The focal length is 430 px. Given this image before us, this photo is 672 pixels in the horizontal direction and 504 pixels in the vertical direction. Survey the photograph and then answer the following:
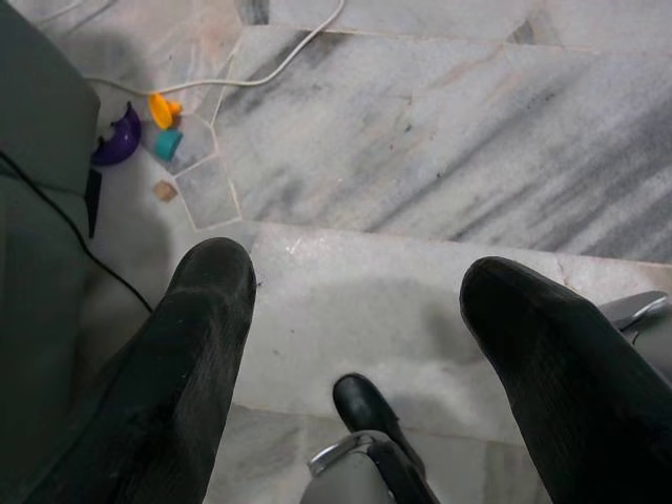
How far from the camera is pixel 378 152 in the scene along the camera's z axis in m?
0.67

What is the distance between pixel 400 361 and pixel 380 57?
1.574 ft

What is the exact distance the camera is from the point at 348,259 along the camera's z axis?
0.66 m

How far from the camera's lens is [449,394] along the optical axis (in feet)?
2.07

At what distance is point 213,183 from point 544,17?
58.5 cm

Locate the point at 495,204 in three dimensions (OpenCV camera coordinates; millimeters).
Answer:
(235, -74, 649)

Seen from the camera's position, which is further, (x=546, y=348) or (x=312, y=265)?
(x=312, y=265)

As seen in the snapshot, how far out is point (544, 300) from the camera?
74 mm

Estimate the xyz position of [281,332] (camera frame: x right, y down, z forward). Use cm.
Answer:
(-9.2, 12.3, 65.6)

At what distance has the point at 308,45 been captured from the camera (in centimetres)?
68.5

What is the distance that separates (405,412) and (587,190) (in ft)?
1.42

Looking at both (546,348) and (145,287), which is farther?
(145,287)

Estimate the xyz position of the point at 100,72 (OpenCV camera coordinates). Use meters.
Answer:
(-0.402, -0.300, 0.701)

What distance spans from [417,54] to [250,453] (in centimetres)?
67.5

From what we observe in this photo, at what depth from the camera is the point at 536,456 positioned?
0.07 m

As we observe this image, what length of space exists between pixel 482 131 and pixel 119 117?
0.58m

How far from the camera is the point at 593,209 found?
637 mm

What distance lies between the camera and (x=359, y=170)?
2.193 feet

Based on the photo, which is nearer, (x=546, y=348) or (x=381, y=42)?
(x=546, y=348)

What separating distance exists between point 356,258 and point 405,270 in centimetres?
7.7

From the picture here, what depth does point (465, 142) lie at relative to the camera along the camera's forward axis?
0.66 meters
